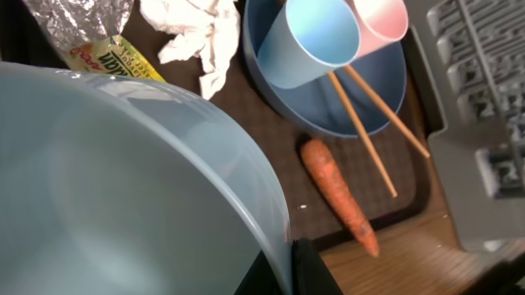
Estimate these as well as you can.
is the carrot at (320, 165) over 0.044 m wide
No

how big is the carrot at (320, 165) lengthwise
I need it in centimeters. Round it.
Approx. 13 cm

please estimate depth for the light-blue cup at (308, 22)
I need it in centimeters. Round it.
Approx. 30 cm

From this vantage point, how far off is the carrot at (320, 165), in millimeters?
Approx. 307 mm

